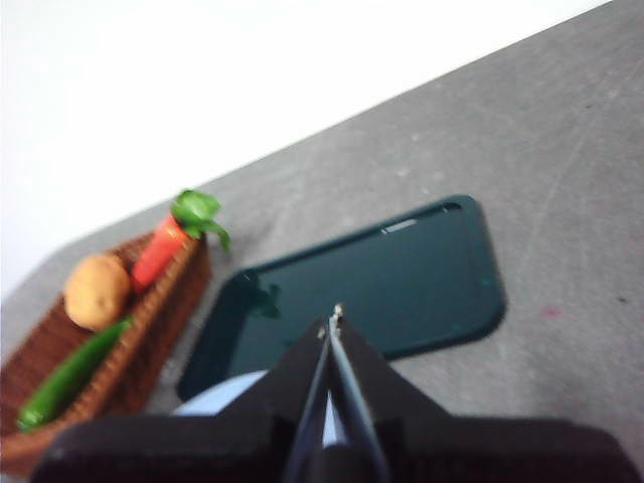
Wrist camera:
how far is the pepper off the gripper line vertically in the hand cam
I'd say 193 millimeters down.
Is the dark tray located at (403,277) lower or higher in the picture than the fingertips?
In the picture, the dark tray located at (403,277) appears higher than the fingertips.
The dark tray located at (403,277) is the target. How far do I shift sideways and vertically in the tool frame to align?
It's 57 millimeters right and 84 millimeters down.
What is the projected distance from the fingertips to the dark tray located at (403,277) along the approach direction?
Still 217 millimeters.
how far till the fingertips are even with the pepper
241 millimeters from the fingertips.
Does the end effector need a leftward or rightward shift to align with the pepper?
For the pepper, it's left.
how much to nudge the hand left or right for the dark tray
That's 57 millimeters right.
